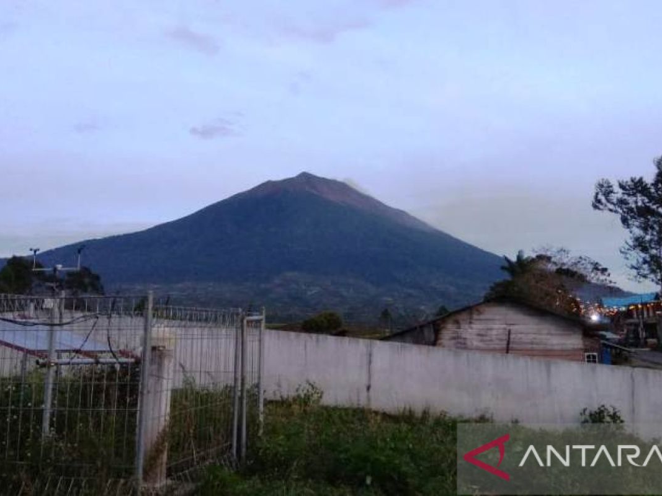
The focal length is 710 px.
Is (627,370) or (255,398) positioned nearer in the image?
(255,398)

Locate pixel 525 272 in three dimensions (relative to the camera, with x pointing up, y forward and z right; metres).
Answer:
(-1.25, 36.07, 9.92)

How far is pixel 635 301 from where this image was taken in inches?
2253

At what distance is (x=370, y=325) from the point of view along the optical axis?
3825cm

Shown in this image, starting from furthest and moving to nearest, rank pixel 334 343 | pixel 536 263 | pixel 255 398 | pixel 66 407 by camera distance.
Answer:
1. pixel 536 263
2. pixel 334 343
3. pixel 255 398
4. pixel 66 407

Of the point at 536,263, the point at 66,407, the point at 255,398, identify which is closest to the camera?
the point at 66,407

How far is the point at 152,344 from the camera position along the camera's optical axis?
588cm

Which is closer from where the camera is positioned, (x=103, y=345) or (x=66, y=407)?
(x=66, y=407)

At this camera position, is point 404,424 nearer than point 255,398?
No

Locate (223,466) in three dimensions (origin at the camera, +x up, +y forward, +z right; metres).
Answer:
(-1.98, 6.38, -0.97)

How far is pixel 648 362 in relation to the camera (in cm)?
3041

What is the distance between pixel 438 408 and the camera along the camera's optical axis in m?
12.3

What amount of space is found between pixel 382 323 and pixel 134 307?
2924 cm

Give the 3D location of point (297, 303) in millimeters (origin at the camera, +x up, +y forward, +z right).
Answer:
(-5927, 75311, -3573)

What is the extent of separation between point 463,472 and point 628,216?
29.2 metres

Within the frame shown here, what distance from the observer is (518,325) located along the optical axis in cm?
1850

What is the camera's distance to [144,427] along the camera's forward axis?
5398mm

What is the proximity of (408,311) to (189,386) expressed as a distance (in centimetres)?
6056

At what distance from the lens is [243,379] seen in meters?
6.98

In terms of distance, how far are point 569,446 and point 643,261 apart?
26.4 m

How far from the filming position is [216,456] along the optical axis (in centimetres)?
652

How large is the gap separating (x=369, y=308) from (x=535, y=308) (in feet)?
174

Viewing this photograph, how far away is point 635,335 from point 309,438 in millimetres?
47475
